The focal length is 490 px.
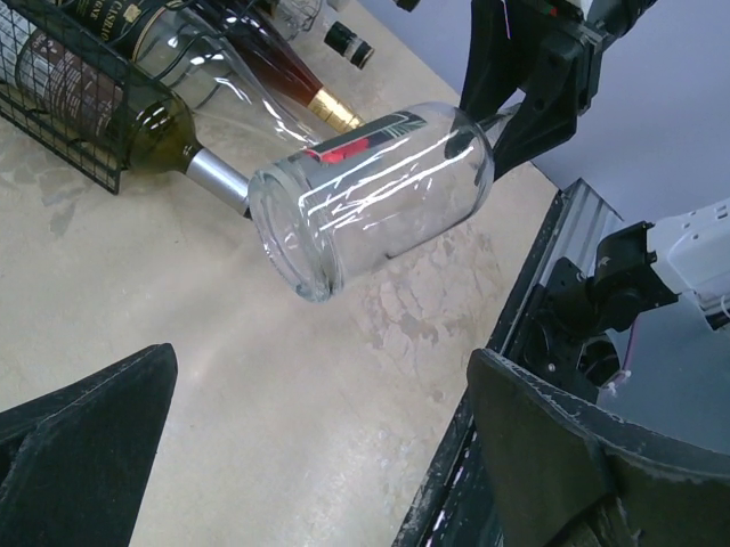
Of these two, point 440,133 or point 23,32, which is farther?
point 23,32

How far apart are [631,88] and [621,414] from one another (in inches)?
17.35

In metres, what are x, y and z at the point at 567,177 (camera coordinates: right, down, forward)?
(0.326, -0.155, 0.805)

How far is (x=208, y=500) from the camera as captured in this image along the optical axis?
34.4 cm

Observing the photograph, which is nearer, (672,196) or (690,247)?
(690,247)

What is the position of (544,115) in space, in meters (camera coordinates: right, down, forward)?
(0.125, -0.110, 0.347)

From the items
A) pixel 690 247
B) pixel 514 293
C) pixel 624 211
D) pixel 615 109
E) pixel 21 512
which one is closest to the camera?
pixel 21 512

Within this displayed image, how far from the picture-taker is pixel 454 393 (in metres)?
0.497

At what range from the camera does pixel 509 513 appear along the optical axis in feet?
0.373

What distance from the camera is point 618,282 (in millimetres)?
514

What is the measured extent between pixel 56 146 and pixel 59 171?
24 mm

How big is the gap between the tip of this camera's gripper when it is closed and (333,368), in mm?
301

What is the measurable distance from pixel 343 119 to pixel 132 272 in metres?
0.277

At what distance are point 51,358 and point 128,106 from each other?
7.69 inches

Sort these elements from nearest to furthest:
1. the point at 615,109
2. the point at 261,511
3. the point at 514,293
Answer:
the point at 261,511 < the point at 514,293 < the point at 615,109

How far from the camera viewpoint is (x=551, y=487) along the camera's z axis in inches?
3.62

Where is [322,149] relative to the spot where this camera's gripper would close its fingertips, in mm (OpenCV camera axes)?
(-13, -99, 147)

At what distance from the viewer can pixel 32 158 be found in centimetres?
39.1

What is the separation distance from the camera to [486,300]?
0.581 meters

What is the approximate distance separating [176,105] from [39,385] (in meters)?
0.235

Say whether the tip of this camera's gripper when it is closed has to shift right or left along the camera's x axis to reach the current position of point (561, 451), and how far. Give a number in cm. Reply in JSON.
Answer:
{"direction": "right", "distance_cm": 4.8}

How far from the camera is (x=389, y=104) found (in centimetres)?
66.2

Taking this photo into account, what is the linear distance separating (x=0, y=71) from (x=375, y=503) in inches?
17.79

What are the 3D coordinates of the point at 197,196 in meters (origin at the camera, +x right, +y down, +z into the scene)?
(-0.156, -0.072, 0.452)

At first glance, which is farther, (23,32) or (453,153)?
(23,32)

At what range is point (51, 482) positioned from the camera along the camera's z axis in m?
0.082

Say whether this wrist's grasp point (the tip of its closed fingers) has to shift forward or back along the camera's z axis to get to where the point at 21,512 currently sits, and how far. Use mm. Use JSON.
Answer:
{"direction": "back", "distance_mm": 73}
